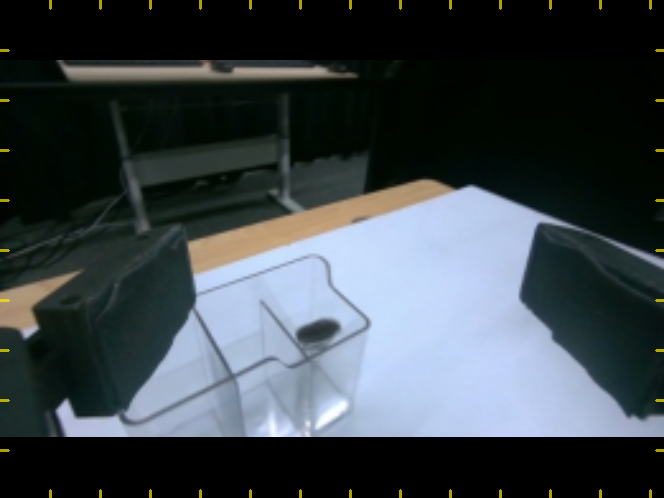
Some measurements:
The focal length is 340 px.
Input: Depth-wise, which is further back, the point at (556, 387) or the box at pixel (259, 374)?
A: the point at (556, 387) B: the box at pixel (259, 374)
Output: A: the point at (556, 387)
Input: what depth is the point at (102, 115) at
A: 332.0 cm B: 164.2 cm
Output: B: 164.2 cm
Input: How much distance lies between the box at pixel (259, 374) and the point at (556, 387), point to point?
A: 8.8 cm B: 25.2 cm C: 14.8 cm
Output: B: 25.2 cm
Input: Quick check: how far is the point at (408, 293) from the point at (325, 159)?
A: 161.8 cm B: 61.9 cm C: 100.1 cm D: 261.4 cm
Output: D: 261.4 cm
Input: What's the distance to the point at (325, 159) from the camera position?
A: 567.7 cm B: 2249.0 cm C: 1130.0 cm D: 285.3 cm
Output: D: 285.3 cm
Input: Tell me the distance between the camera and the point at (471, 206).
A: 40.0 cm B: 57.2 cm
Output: B: 57.2 cm
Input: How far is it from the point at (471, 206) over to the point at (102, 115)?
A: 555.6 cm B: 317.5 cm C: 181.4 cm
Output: C: 181.4 cm
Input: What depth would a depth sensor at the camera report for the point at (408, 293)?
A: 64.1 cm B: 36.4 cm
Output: B: 36.4 cm
